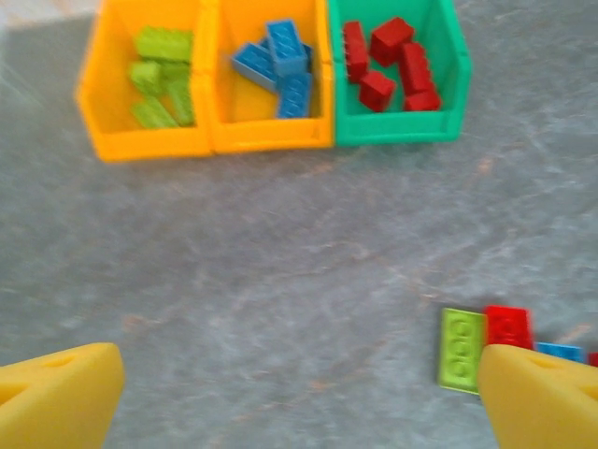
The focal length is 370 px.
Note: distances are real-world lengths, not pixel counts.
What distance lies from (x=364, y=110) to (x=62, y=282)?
0.361 metres

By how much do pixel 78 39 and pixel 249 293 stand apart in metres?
0.425

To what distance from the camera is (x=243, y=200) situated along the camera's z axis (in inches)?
14.95

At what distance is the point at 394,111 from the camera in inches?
15.77

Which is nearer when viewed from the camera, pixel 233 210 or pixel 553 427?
pixel 553 427

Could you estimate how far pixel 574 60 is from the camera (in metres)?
0.412

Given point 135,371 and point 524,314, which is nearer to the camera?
point 524,314

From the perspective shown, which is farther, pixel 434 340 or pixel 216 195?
pixel 216 195

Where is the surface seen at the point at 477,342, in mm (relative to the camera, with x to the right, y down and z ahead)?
(153, 98, 304)

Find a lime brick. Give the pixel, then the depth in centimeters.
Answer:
[460, 349], 30.4 centimeters

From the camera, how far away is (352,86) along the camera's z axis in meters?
0.416

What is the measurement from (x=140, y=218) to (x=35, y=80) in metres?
0.262

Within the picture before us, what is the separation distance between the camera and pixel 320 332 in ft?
1.071

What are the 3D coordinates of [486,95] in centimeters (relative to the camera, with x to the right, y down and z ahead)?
(21.2, -14.3, 40.4)

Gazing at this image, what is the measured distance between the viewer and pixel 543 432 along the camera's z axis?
0.232 ft

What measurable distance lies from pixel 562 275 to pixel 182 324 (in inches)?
13.70

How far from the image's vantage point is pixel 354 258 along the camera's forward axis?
13.72 inches

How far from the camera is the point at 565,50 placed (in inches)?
16.42
